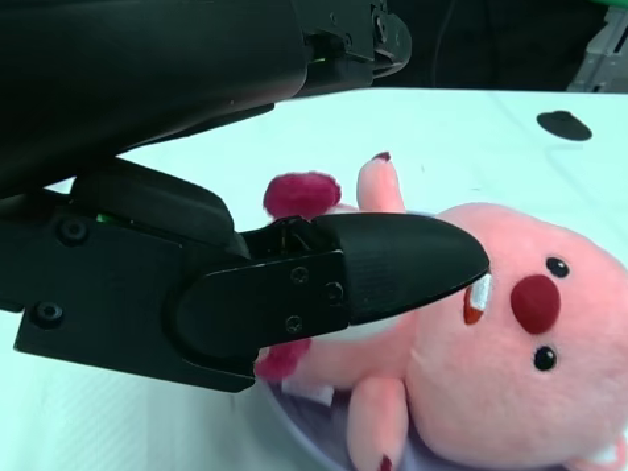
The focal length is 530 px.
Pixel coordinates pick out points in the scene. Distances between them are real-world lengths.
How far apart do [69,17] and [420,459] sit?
9.39 inches

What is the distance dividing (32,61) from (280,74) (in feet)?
0.120

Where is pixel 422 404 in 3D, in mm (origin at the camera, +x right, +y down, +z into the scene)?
(46, 71, 221)

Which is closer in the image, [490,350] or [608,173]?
[490,350]

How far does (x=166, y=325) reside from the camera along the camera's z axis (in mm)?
95

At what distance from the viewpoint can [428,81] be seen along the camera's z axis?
869 millimetres

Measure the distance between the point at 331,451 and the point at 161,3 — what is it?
0.689 ft

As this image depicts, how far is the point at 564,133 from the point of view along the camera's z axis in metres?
0.555

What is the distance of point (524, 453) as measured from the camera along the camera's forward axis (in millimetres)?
209

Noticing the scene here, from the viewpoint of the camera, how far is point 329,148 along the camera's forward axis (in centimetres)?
47.0

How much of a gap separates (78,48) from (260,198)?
13.42 inches

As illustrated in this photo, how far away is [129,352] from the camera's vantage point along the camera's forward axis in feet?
0.305

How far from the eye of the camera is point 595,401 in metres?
0.204

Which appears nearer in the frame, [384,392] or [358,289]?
[358,289]

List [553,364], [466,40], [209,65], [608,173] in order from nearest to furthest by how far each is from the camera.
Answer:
[209,65], [553,364], [608,173], [466,40]

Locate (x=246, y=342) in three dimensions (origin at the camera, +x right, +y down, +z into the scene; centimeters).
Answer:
(-1.3, 2.0, 10.0)

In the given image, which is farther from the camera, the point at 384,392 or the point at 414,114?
the point at 414,114

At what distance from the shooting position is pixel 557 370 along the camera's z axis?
0.203 meters

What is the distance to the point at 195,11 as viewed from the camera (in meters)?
0.069

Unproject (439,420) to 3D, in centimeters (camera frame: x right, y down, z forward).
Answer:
(5.2, 7.6, 21.7)

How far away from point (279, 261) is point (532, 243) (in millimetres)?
152

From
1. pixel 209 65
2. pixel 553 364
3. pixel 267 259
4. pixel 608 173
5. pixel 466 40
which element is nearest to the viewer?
pixel 209 65

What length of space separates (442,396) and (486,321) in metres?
0.036
